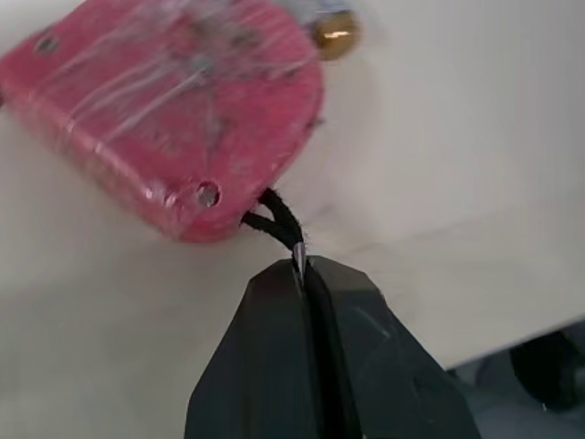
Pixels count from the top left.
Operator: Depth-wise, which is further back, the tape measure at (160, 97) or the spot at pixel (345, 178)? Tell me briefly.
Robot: The spot at pixel (345, 178) is further.
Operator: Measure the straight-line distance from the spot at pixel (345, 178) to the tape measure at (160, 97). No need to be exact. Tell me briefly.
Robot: roughly 5 cm
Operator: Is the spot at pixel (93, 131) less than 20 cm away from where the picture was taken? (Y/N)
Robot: Y
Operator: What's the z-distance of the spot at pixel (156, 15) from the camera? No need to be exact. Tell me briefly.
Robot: Close to 11 cm.
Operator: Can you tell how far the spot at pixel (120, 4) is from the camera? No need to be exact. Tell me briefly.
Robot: Depth: 11 cm.
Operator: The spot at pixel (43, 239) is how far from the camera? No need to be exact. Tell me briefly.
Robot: The spot at pixel (43, 239) sits about 10 cm away.
